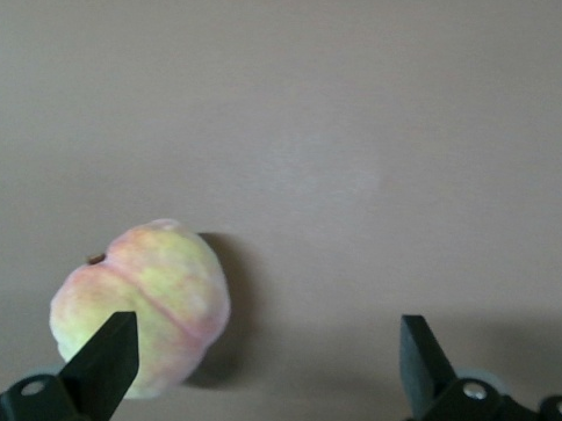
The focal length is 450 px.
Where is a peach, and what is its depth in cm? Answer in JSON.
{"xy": [158, 270], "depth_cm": 19.0}
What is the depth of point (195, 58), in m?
0.278
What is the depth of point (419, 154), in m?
0.234
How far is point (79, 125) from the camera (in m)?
0.290
